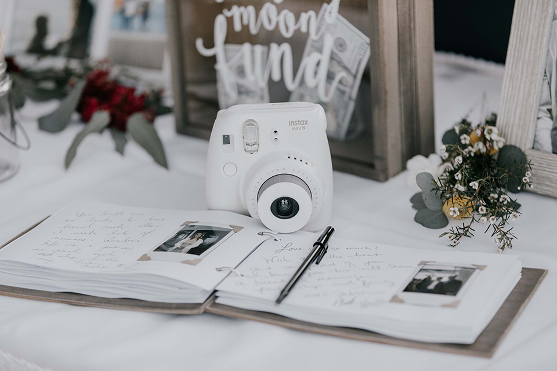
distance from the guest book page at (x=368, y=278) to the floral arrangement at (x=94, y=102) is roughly 532 millimeters
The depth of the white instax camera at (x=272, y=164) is 743 millimeters.
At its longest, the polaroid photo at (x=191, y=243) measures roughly 90 millimeters.
